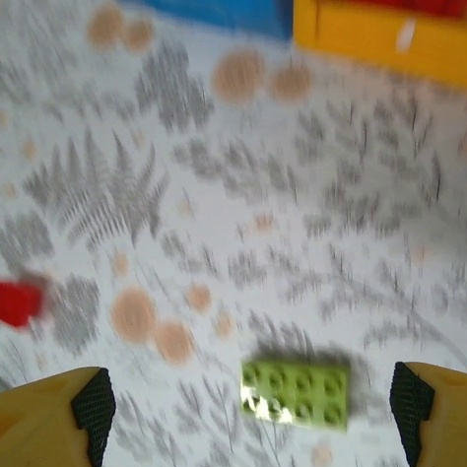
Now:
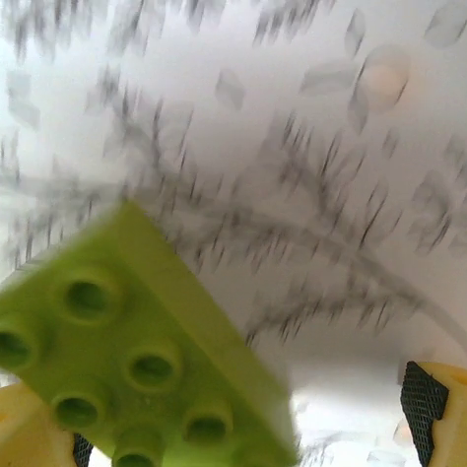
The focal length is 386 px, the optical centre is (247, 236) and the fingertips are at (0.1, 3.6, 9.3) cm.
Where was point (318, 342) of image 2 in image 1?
[395, 351]
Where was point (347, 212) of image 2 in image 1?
[405, 293]
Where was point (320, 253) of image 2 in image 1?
[395, 310]
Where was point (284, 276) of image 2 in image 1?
[381, 317]
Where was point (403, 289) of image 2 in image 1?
[431, 329]
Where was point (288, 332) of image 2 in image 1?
[382, 344]
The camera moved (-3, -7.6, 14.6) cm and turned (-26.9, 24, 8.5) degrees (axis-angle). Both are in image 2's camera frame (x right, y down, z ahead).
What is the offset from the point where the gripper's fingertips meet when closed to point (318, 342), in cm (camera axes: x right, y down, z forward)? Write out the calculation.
Same point in image 1: (395, 351)
Lens distortion: small
With the camera's turn undone = (395, 351) rotated by (26.9, -24, -8.5) degrees = (224, 153)
Shift in y = 153 - 342 = -189 px
Pixels from centre = 153 - 236 = -83 px
Depth = (focal length · move down - pixels from centre · move ahead) / shift = (386 · (-7.6) - (-83) · 14.6) / (-189) = (-2933.6 - (-1211.8)) / (-189) = -1721.8 / (-189) = 9.1 cm
Right of the camera = (x - centre x) · depth / focal length = (318 - 247) · 9.1 / 386 = 1.7 cm
Down from the camera = (y - centre y) · depth / focal length = (342 - 236) · 9.1 / 386 = 2.5 cm
From the fingertips = (right, down, depth) - fingertips = (1.7, 2.5, 9.1) - (0.1, 3.6, 9.3) = (1.6, -1.1, -0.2) cm
Between the fingers? maybe
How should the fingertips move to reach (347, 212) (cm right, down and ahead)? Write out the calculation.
Same point in image 1: (405, 293)
Lens distortion: small
With the camera's turn undone = (405, 293) rotated by (26.9, -24, -8.5) degrees = (229, 96)
Shift in x = 229 - 347 = -118 px
Pixels from centre = 229 - 247 = -18 px
Depth = (focal length · move right - pixels from centre · move ahead) / shift = (386 · (-3) - (-18) · 14.6) / (-118) = (-1158 - (-262.8)) / (-118) = -895.2 / (-118) = 7.6 cm
Right of the camera = (x - centre x) · depth / focal length = (347 - 247) · 7.6 / 386 = 2.0 cm
Down from the camera = (y - centre y) · depth / focal length = (212 - 236) · 7.6 / 386 = -0.5 cm
From the fingertips = (right, down, depth) - fingertips = (2.0, -0.5, 7.6) - (0.1, 3.6, 9.3) = (1.9, -4.1, -1.7) cm
Between the fingers? no
